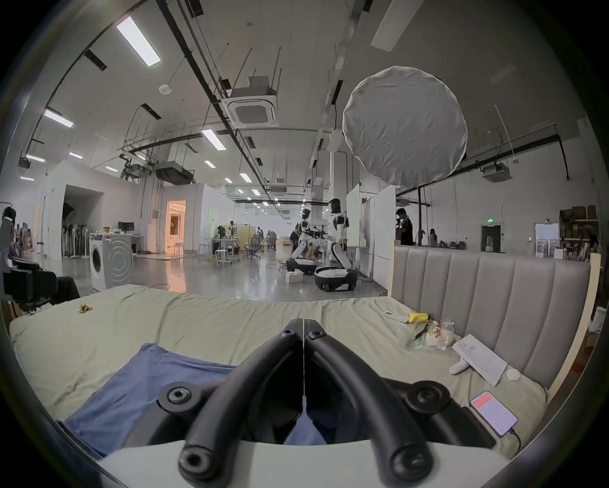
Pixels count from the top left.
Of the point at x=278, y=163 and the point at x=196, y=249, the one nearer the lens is the point at x=196, y=249.
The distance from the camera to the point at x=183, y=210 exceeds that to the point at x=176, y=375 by 5.95m.
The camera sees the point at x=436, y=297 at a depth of 0.66m.
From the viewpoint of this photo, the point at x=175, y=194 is 6.06m away.
